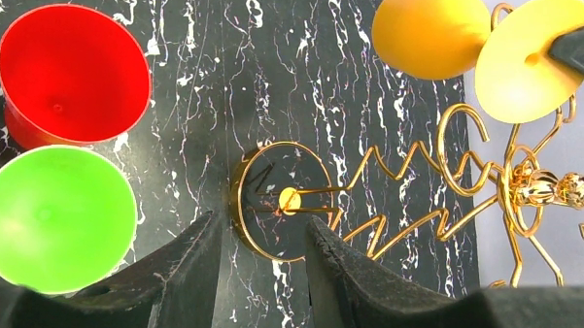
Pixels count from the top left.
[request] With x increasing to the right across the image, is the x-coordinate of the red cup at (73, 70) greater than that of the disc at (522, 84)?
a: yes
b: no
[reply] b: no
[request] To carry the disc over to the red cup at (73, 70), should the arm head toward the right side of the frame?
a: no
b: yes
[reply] a: no
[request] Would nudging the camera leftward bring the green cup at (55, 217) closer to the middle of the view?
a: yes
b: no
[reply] a: yes
